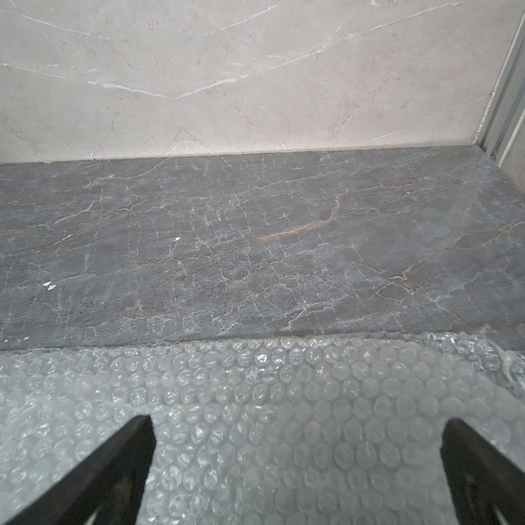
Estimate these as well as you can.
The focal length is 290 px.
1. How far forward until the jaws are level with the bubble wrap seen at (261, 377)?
roughly 7.6 cm
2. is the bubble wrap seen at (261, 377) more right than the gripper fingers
no
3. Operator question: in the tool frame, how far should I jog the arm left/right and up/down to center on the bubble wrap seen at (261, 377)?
left 2.9 cm, down 5.8 cm
